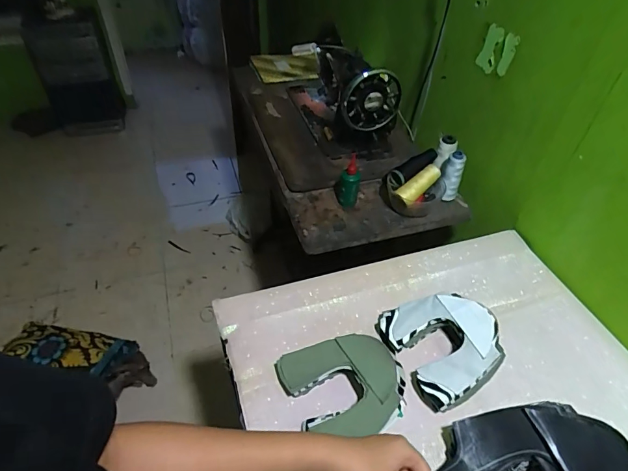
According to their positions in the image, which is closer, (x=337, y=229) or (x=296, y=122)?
(x=337, y=229)

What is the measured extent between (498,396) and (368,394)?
0.715 feet

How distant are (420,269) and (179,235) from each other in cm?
139.0

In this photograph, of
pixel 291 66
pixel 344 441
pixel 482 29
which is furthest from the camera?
pixel 291 66

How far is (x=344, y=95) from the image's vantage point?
0.88 metres

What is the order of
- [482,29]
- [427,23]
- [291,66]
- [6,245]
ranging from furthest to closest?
[6,245]
[291,66]
[427,23]
[482,29]

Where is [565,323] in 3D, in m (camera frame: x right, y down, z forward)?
(0.423, 0.148, 0.689)

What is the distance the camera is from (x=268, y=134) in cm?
106.5

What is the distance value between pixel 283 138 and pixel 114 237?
3.643 feet

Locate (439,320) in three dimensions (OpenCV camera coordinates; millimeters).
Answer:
(194, 131, 632)

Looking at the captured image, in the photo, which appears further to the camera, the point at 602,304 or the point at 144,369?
the point at 144,369

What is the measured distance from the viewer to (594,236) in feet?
2.21

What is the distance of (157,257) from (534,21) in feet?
5.06

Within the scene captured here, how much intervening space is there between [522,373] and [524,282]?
6.96 inches

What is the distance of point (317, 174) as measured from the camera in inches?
37.53

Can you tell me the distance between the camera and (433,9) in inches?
37.87

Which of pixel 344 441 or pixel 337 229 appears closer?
pixel 344 441

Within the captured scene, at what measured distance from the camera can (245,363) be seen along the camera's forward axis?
24.70 inches

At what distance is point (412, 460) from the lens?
40.8 cm

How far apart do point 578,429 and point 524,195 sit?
0.47 m

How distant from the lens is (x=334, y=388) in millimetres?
608

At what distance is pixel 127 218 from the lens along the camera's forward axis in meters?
1.89

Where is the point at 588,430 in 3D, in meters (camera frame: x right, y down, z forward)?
(0.313, 0.222, 0.467)
